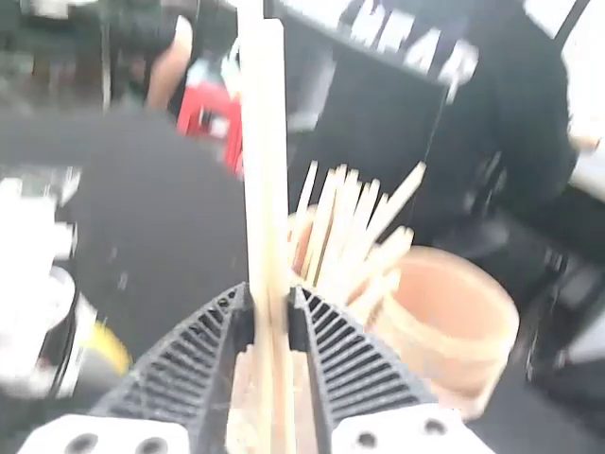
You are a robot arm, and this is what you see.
Query: Please verify whether the lens is less than 300 cm from the spot at column 169, row 19. Reply YES or NO.
Result: YES.
Query: Give the depth of the spot at column 111, row 68 relative to the camera. In centimeters, please.
Result: Approximately 139.1 cm.
Query: Which sits in front relative to the camera, the spot at column 147, row 123 or the spot at column 35, row 143?
Result: The spot at column 35, row 143.
Query: From the camera, how far is the spot at column 64, row 159? In centimeters, please.
Result: Approximately 51.8 cm.
Query: Straight-line distance, the spot at column 390, row 323 to the spot at column 169, row 19? In centimeters, please.
Result: Approximately 140.0 cm.
Query: From the camera's point of view, is the spot at column 139, row 63 or the spot at column 390, row 323 farther away?
Result: The spot at column 139, row 63.
